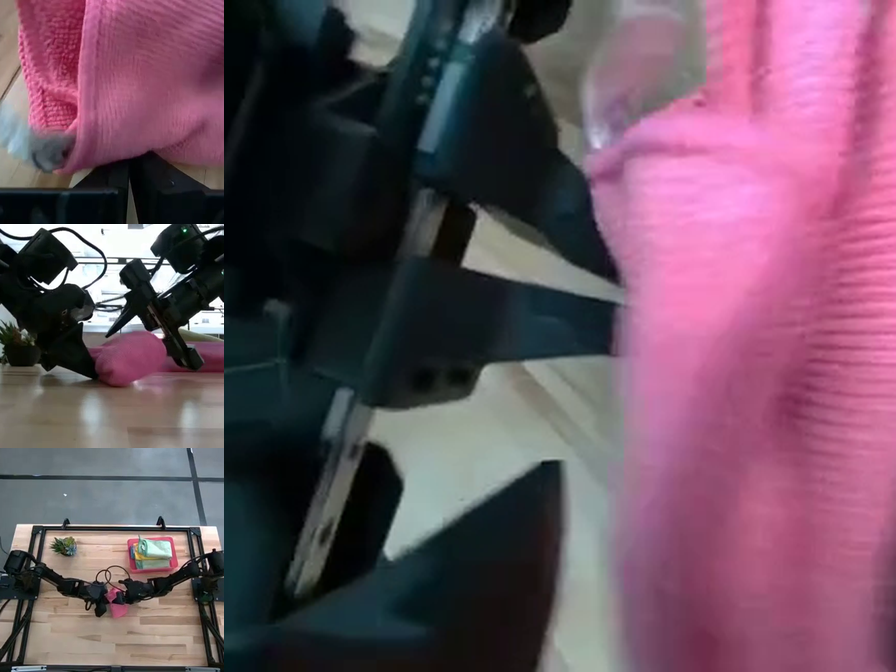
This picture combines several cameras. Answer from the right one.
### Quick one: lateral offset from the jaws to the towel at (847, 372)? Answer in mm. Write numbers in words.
fifteen millimetres right

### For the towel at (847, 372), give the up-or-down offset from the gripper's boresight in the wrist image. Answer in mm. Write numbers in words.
twenty-five millimetres up

